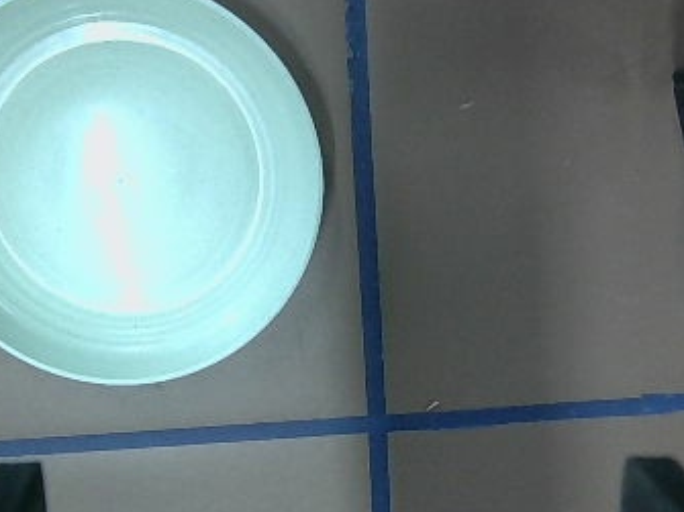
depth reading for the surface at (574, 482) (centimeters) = 52.1
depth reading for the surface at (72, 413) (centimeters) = 49.6
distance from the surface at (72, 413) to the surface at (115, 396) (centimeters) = 2.5
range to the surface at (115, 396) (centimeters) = 49.5
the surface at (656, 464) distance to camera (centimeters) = 14.3
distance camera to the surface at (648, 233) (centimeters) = 48.7
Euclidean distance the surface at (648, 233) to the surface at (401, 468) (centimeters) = 17.5
